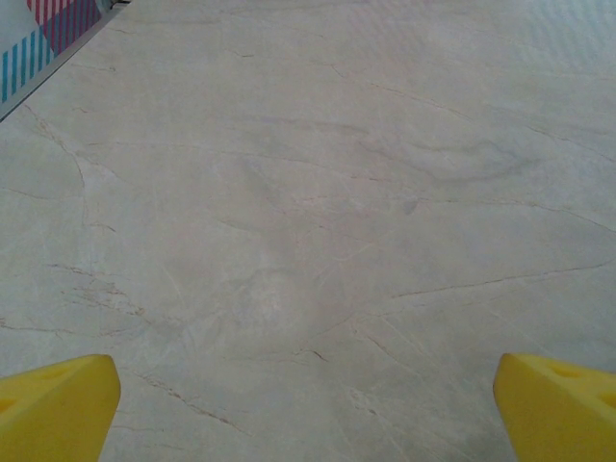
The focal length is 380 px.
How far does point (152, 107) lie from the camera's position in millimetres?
242

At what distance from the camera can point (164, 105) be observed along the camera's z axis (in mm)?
243

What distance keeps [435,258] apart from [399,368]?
0.05 m

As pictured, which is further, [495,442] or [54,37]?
[54,37]

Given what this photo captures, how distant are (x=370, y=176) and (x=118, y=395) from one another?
0.15 meters

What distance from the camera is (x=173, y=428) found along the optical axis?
13.1 cm

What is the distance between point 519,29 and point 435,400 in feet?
1.00

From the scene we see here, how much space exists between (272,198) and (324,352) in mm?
83

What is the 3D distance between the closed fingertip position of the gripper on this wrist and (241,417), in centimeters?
5.5

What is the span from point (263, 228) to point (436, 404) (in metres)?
0.10

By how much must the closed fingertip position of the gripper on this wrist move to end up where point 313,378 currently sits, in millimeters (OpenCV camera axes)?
(3, 20, 48)

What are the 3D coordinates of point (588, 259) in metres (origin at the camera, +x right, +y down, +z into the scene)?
(0.131, 0.012, 0.171)

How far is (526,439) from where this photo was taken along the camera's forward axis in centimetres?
8.1

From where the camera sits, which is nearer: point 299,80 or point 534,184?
point 534,184

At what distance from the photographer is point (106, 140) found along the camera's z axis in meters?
0.22

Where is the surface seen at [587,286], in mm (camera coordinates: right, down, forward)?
(124, 23, 162)

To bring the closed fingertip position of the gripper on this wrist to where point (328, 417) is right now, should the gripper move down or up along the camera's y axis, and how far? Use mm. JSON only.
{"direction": "down", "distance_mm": 30}

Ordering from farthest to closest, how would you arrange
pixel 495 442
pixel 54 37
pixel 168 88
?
1. pixel 54 37
2. pixel 168 88
3. pixel 495 442

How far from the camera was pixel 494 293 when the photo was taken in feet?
0.53

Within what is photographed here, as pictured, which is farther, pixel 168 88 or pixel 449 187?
pixel 168 88

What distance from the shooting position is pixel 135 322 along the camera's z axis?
155mm

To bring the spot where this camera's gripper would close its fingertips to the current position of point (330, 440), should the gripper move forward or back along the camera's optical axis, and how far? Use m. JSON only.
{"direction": "forward", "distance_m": 0.036}

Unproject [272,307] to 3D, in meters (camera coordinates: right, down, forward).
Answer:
(-0.012, 0.031, 0.158)

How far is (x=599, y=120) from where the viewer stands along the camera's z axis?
0.23 m

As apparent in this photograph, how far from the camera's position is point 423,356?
0.14 m

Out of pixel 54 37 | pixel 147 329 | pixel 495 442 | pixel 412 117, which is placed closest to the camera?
pixel 495 442

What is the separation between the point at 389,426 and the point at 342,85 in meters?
0.21
